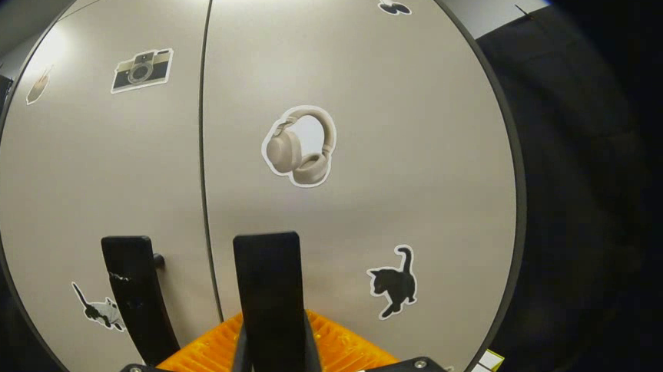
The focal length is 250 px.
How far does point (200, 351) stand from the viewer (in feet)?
0.253

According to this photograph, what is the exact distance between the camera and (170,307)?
120 mm

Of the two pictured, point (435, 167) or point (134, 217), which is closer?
point (134, 217)

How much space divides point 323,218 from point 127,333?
186 mm

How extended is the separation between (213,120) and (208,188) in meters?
0.049

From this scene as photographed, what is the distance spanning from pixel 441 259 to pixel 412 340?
8.2 cm

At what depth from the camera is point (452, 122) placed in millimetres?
178

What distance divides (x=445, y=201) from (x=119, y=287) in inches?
8.48

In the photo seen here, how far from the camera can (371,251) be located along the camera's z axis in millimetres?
155

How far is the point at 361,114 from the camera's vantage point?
0.159 meters

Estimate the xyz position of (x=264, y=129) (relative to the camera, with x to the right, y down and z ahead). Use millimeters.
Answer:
(-40, -40, 144)

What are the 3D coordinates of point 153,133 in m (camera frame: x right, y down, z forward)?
(-0.113, -0.042, 0.126)

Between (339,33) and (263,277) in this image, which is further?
(339,33)

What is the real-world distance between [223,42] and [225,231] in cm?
15.6

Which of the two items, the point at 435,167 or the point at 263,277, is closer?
the point at 263,277

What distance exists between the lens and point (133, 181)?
0.121 meters

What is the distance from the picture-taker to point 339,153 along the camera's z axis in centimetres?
15.4

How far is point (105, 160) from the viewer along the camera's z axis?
4.52 inches

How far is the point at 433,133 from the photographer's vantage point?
17.2 cm

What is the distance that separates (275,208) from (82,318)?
0.208 meters

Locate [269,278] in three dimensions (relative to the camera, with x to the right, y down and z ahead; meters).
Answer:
(-0.028, 0.050, 0.106)
